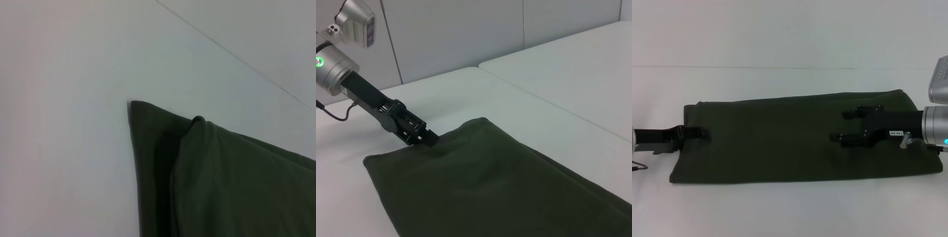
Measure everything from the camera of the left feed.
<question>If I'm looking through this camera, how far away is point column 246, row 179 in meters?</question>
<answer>~0.273 meters</answer>
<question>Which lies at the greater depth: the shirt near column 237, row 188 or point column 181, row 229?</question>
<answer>the shirt near column 237, row 188</answer>
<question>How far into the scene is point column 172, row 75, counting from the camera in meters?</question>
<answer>~0.283 meters</answer>
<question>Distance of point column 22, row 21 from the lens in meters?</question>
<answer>~0.204 meters</answer>
